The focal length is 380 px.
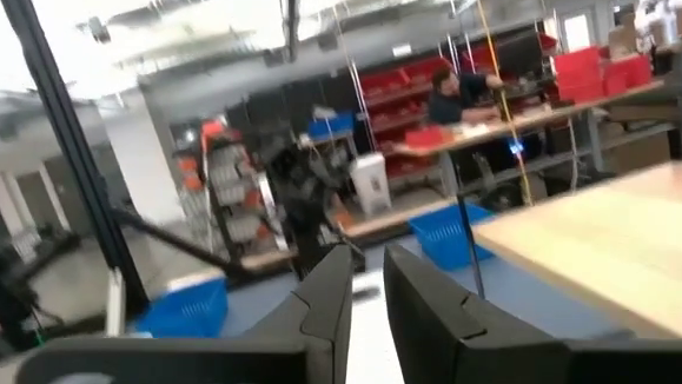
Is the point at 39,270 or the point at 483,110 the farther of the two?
the point at 483,110

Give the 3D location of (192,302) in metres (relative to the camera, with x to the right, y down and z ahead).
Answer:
(-0.266, 0.197, 0.672)

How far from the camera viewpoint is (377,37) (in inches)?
143.83

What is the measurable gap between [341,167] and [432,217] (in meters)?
0.233

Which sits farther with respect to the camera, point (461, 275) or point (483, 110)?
point (483, 110)

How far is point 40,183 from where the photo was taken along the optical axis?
10.686 ft

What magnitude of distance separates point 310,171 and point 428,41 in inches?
137.02

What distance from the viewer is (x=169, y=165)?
3.618 m

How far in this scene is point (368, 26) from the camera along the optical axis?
3644 millimetres

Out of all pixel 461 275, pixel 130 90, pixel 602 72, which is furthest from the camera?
pixel 130 90

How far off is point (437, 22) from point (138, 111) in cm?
297.2

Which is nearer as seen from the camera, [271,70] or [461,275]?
[461,275]

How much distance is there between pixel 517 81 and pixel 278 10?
2152 millimetres

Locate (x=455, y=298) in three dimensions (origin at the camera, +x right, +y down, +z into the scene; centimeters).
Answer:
(2.1, 2.0, 7.2)

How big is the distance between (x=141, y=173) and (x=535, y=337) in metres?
4.048

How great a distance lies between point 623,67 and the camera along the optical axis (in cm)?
236.3

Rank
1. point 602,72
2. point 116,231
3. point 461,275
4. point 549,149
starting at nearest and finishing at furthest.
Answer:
point 461,275, point 116,231, point 602,72, point 549,149

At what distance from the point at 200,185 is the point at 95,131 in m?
1.925

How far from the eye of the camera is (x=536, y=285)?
1.596 feet

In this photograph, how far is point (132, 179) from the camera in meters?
3.594

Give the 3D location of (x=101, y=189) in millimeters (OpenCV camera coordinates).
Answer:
(-440, -5, 682)

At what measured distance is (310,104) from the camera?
12.111 feet

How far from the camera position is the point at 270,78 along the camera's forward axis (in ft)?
12.012
